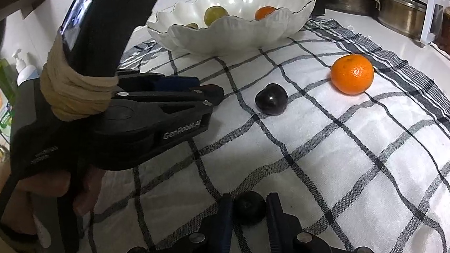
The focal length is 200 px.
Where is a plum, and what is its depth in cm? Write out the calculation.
Location: (271, 99)
Edges: (260, 111), (285, 90)
Span in pixels = sqrt((285 - 260)^2 + (111 - 90)^2) = 33 px
True span: about 2.8 cm
Distance = focal length * true span / span in pixels = 200 * 2.8 / 33 = 17.0 cm
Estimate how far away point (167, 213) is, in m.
0.131
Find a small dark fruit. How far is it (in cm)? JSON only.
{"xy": [249, 211], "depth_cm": 11.3}
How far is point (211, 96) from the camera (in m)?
0.174
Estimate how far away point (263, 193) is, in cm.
13.4
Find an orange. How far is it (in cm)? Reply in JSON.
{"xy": [352, 74], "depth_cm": 16.7}
